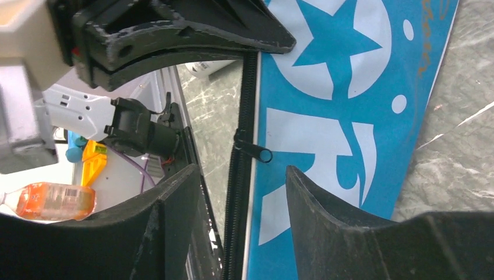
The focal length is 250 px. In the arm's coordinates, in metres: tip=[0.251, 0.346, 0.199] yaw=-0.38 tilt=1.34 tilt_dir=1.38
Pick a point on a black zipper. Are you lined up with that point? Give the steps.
Black zipper: at (246, 151)
Going straight down, the gripper lands at: (253, 174)
Offset right in the picture ≈ 0.001 m
Offset up in the picture ≈ 0.012 m
Picture right, in the arm's axes = (cos(yaw), sin(yaw)) = (cos(-0.38), sin(-0.38)) = (0.929, -0.371)
Picture up, in the arm's axes = (-sin(yaw), cos(yaw)) = (0.371, 0.929)
Move = offset right × picture right + offset up × picture up = 0.001 × (0.929, -0.371) + 0.012 × (0.371, 0.929) = (0.005, 0.011) m
Goal = tip + move = (0.251, 0.346) + (0.005, 0.011) = (0.256, 0.357) m
Length of the move = √(0.005² + 0.011²) = 0.012 m
Lined up (within 0.02 m)? 0.012 < 0.02, so yes
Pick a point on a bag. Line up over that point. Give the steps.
Bag: at (335, 97)
Going straight down, the gripper lands at: (253, 174)
Offset right in the picture ≈ 0.044 m
Offset up in the picture ≈ 0.060 m
Picture right, in the arm's axes = (cos(yaw), sin(yaw)) = (cos(-0.38), sin(-0.38)) = (0.929, -0.371)
Picture up, in the arm's axes = (-sin(yaw), cos(yaw)) = (0.371, 0.929)
Move = offset right × picture right + offset up × picture up = 0.044 × (0.929, -0.371) + 0.060 × (0.371, 0.929) = (0.063, 0.039) m
Goal = tip + move = (0.251, 0.346) + (0.063, 0.039) = (0.314, 0.385) m
Length of the move = √(0.063² + 0.039²) = 0.074 m
Lined up to begin with (within 0.02 m)? 0.074 ≥ 0.02, so no
